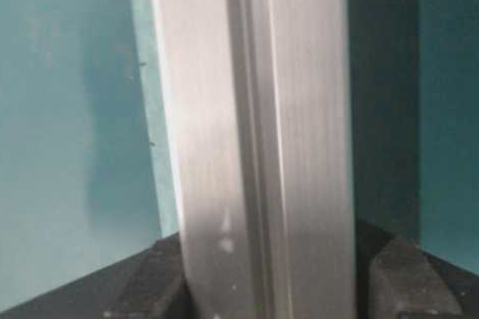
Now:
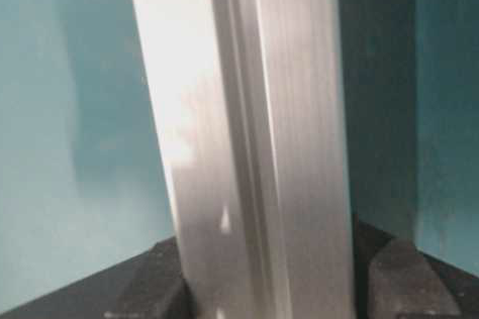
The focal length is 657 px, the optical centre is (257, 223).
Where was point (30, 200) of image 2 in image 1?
[35, 179]
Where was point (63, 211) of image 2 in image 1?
[66, 191]
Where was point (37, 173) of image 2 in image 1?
[44, 151]
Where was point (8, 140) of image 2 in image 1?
[17, 117]
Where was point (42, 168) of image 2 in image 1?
[49, 146]
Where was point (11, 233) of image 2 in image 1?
[13, 212]
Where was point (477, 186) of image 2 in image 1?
[475, 183]
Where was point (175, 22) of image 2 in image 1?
out of view
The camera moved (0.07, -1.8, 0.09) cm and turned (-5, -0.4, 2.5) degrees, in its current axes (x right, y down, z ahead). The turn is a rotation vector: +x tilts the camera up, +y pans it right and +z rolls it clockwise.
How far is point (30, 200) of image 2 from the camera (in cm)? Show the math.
Same point in image 1: (35, 179)
Lens distortion: small
Corrected for the turn = (35, 179) rotated by (5, 0.4, -2.5) degrees = (35, 131)
Disparity in y = 131 − 200 = -69 px
Pixels from centre = 131 − 223 = -92 px
Depth = (focal length × move down − pixels from centre × move ahead) / disparity = (657 × (-1.8) − (-92) × 0.09) / (-69) = (-1182.6 − (-8.28)) / (-69) = -1174.32 / (-69) = 17.0 cm
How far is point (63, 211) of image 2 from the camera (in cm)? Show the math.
Same point in image 1: (66, 191)
Lens distortion: small
Corrected for the turn = (66, 191) rotated by (5, 0.4, -2.5) degrees = (67, 142)
Disparity in y = 142 − 211 = -69 px
Pixels from centre = 142 − 223 = -81 px
Depth = (focal length × move down − pixels from centre × move ahead) / disparity = (657 × (-1.8) − (-81) × 0.09) / (-69) = (-1182.6 − (-7.29)) / (-69) = -1175.31 / (-69) = 17.0 cm
